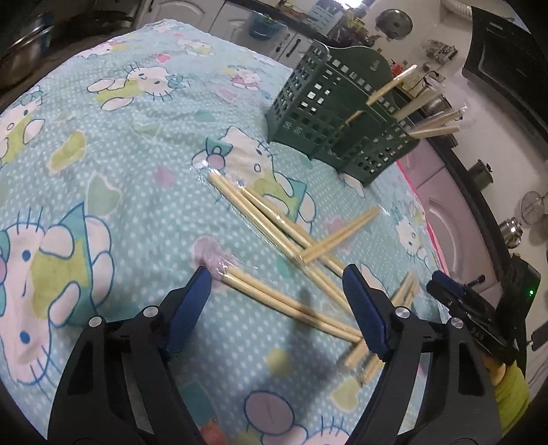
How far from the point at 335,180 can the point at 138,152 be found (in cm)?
21.2

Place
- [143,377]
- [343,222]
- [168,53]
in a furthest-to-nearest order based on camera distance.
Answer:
1. [168,53]
2. [343,222]
3. [143,377]

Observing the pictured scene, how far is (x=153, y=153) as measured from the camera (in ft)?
0.433

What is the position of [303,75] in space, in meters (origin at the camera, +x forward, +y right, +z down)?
(0.179, 0.031, -0.147)

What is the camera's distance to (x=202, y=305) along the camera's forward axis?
95mm

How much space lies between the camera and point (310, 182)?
21.4 centimetres

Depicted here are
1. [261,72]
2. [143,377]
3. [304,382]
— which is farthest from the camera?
[261,72]

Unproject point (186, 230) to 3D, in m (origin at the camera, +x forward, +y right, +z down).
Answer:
(0.118, -0.052, 0.007)

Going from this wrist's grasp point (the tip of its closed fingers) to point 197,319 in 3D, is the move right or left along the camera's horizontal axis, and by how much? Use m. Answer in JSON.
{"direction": "left", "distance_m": 0.036}

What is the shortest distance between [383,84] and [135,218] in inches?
12.57

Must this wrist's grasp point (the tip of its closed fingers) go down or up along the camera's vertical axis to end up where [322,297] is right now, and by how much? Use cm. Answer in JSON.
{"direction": "down", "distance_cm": 2.4}

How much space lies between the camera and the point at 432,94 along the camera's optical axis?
0.136 meters

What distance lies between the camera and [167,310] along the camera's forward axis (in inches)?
2.82

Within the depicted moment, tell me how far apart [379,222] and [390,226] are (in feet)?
0.109

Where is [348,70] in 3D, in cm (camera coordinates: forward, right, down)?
(20.8, 9.5, -18.9)

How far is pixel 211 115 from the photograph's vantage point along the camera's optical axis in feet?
0.624

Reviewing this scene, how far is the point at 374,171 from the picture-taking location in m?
0.276

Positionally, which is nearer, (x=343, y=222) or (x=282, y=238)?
(x=282, y=238)

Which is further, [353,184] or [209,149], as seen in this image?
[353,184]

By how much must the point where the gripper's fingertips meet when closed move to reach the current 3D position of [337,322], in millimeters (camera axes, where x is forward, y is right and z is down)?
(7, 47, 42)

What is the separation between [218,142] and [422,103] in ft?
0.697

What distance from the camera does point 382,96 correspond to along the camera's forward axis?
0.236 metres

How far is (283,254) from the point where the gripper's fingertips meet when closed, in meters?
0.021

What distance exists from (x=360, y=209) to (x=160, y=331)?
242 mm

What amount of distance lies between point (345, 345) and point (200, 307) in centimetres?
11.0

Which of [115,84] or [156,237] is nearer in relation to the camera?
[156,237]

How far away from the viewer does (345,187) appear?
0.252 metres
